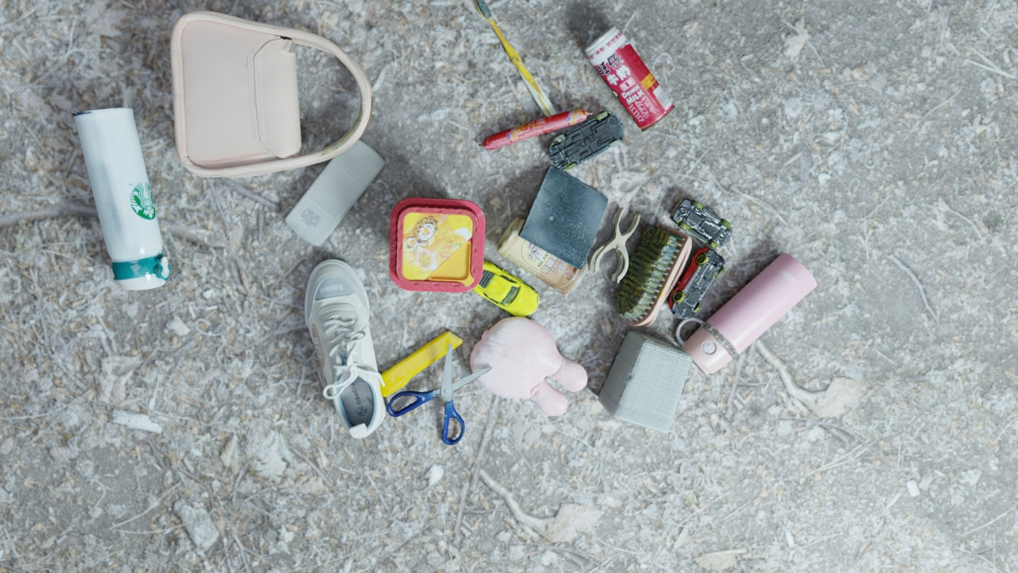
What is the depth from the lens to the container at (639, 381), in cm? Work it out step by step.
Opposite edges: (663, 341), (629, 423)
Real size across the line of sight ~ 12.5 cm
Size in the image = sqrt((663 - 629)**2 + (423 - 341)**2) = 89 px
Focal length ~ 730 px
Distance = focal length * real size / size in the image = 730 * 12.5 / 89 = 102.5 cm
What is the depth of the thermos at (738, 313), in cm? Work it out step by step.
Opposite edges: (688, 354), (810, 271)
Real size across the line of sight ~ 20.9 cm
Size in the image = sqrt((810 - 688)**2 + (354 - 271)**2) = 148 px
Distance = focal length * real size / size in the image = 730 * 20.9 / 148 = 103.1 cm
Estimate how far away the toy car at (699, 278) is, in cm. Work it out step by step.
Opposite edges: (715, 250), (674, 315)
Real size across the line of sight ~ 10.9 cm
Size in the image = sqrt((715 - 674)**2 + (315 - 250)**2) = 77 px
Distance = focal length * real size / size in the image = 730 * 10.9 / 77 = 103.3 cm
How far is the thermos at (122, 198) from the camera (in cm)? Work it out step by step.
Opposite edges: (102, 109), (144, 289)
Real size across the line of sight ~ 23.2 cm
Size in the image = sqrt((144 - 102)**2 + (289 - 109)**2) = 185 px
Distance = focal length * real size / size in the image = 730 * 23.2 / 185 = 91.5 cm
